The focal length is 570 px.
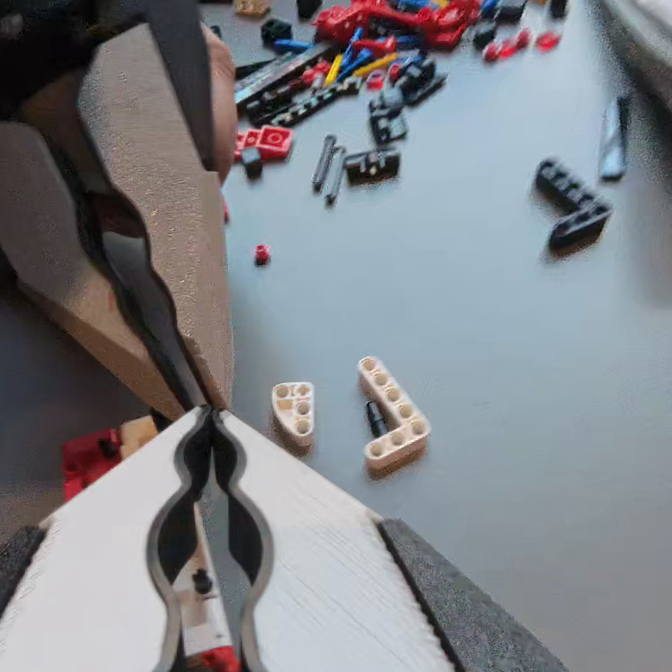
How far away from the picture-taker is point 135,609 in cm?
6.9

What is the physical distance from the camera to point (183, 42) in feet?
0.530

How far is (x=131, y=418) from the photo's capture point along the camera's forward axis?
221 mm

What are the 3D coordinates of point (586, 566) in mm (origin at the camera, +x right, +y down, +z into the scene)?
(73, 71, 178)

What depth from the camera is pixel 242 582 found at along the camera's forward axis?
17.6cm

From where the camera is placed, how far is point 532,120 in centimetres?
31.1

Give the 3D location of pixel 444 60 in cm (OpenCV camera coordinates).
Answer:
(4.6, -13.1, 35.0)

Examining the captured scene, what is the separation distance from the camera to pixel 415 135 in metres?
0.315

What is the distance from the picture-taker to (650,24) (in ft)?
1.009

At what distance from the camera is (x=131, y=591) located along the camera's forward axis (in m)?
0.072

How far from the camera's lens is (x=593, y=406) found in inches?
8.41
